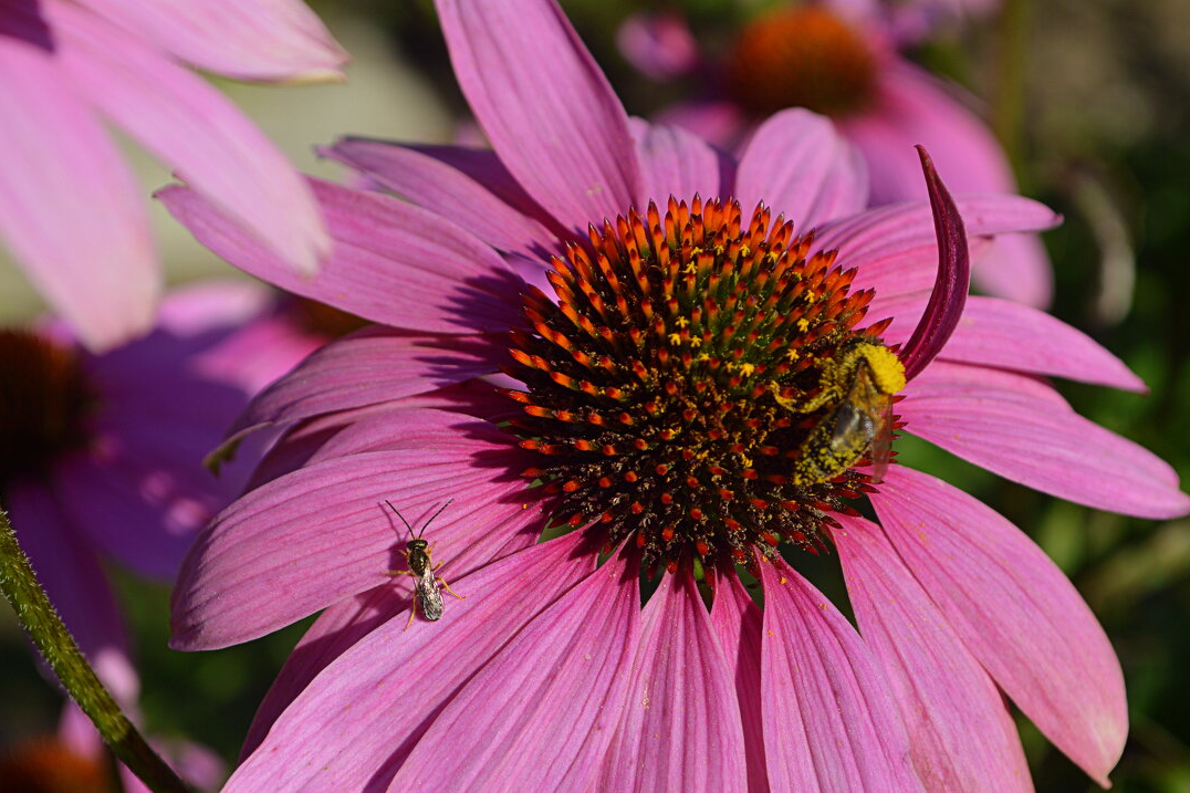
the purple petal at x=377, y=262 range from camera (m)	0.17
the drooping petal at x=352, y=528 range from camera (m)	0.15
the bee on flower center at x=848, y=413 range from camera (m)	0.15
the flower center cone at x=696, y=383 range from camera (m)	0.16
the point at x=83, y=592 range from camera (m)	0.20
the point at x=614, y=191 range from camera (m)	0.18
